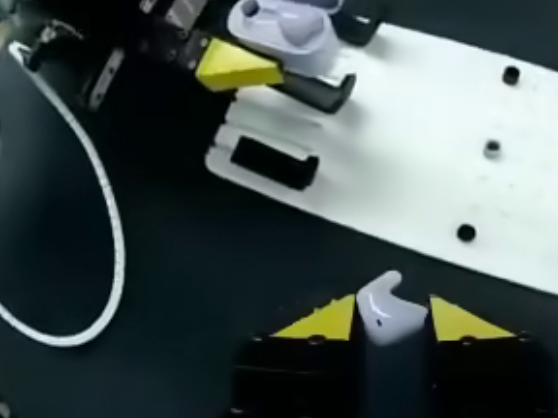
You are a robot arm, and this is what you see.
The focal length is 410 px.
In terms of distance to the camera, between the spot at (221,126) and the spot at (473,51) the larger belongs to the spot at (221,126).
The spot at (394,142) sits 27.1 centimetres from the camera.
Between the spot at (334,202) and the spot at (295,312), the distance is 8.2 centimetres.
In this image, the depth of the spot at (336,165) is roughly 28.2 centimetres.
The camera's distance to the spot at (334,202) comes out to 27.8 centimetres.
